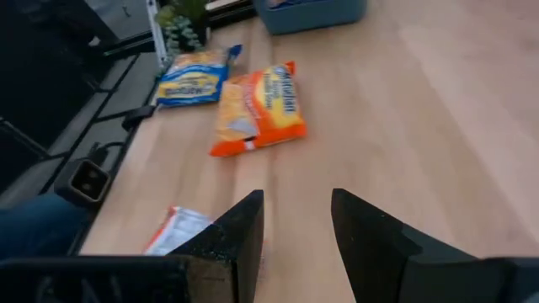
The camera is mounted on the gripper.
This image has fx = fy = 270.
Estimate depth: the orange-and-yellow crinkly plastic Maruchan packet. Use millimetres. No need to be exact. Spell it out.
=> Three hundred twelve millimetres.
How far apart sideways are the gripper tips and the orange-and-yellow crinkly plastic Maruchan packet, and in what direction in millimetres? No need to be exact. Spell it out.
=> Left twenty-two millimetres.
